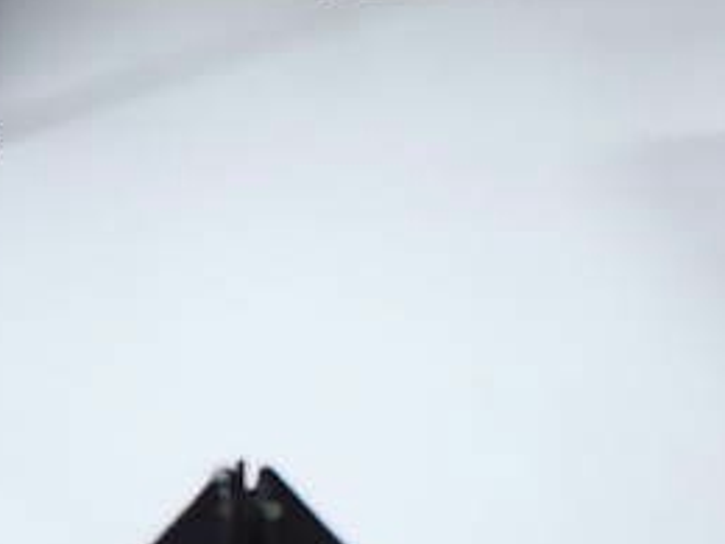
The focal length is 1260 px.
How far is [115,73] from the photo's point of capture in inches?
18.56

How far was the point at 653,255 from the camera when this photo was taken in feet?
1.239

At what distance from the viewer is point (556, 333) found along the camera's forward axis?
1.126 feet

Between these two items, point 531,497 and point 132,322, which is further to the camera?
point 132,322

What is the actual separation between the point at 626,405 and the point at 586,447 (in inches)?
0.76

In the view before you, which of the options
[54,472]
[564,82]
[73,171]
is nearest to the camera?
[54,472]

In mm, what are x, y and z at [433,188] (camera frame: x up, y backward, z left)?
(27, -407, -22)

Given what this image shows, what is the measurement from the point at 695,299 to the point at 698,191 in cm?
6.3

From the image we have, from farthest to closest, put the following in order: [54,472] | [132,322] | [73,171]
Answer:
[73,171]
[132,322]
[54,472]

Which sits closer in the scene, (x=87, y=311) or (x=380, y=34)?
(x=87, y=311)

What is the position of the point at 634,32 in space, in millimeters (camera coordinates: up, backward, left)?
(96, -520, -108)

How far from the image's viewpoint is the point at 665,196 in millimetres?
407

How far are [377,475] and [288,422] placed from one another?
0.090 ft

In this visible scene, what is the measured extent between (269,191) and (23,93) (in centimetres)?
11.6

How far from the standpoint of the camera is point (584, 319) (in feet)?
1.144

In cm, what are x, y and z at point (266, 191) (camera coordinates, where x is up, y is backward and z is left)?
(2.6, -40.1, 3.1)

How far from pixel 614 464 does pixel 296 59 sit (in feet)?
0.786

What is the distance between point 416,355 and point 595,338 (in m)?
0.048

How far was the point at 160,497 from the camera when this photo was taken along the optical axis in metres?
0.284

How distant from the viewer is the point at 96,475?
0.946 feet

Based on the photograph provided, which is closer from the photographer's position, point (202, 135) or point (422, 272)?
point (422, 272)

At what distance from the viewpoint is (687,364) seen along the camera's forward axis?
0.334 meters

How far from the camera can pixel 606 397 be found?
1.054 feet
